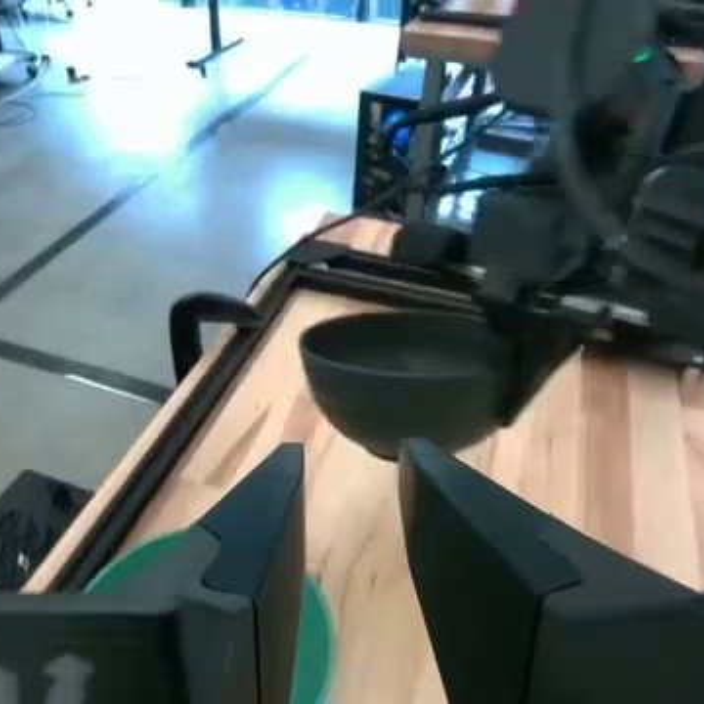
Relative to the end effector, the black bowl at x=390, y=388 falls on the right.
In the gripper's forward direction, the gap from the tips to the black bowl at x=390, y=388 measures 8.0 inches.
